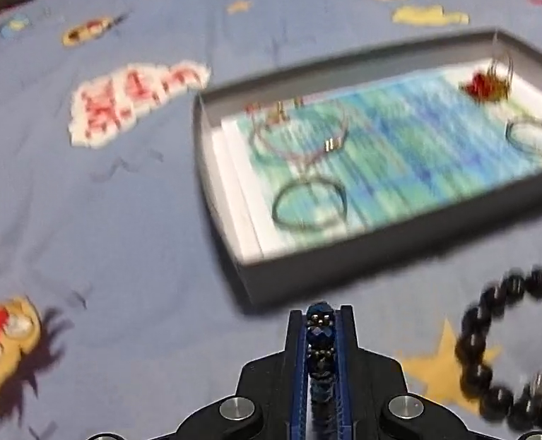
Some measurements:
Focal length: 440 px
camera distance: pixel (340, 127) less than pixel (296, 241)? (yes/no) No
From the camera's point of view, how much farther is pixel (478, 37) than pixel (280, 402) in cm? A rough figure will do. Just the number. 27
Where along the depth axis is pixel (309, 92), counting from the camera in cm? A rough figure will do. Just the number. 35
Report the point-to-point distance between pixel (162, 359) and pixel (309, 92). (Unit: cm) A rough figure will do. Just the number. 25
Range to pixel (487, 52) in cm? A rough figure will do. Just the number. 36
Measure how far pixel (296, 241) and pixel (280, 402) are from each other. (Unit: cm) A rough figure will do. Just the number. 17
